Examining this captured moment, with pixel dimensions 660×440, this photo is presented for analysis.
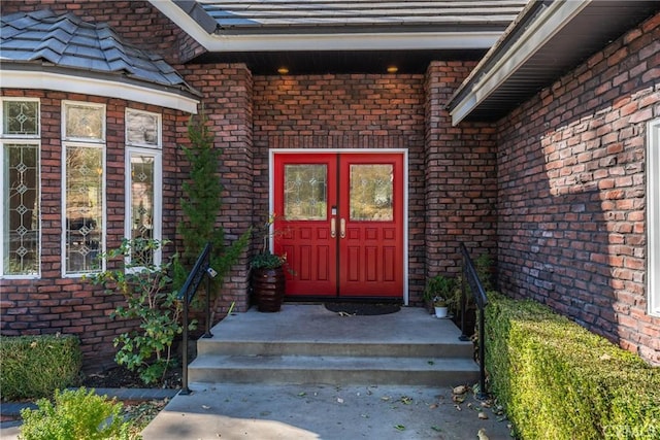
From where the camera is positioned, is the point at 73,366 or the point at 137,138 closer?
the point at 73,366

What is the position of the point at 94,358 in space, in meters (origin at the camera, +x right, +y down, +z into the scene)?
(-2.58, 1.51, 4.41)

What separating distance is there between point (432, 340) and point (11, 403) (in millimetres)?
4110

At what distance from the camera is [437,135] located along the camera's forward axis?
515 centimetres

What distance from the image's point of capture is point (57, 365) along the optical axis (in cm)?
397

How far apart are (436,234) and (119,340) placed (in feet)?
12.6

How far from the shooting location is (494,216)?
17.0 ft

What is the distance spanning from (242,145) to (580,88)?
3.72 m

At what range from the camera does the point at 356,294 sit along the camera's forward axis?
577cm

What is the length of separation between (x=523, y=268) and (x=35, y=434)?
4.28m

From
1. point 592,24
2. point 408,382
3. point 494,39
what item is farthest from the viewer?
point 494,39

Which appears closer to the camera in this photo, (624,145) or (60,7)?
(624,145)

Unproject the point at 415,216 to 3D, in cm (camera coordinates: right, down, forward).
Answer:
(117, -4, 555)

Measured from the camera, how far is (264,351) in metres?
4.07

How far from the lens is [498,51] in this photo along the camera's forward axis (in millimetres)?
3467

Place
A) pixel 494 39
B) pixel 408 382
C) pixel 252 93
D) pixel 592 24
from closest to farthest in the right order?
pixel 592 24 < pixel 408 382 < pixel 494 39 < pixel 252 93

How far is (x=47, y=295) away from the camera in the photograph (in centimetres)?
425

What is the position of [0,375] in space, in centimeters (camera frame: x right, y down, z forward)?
(-318, 150, 389)

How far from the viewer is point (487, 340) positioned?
3.57 m

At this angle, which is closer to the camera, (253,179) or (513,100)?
(513,100)

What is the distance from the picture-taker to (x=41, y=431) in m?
1.99

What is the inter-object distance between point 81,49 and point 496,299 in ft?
16.7

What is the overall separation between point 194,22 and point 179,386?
4.04 m
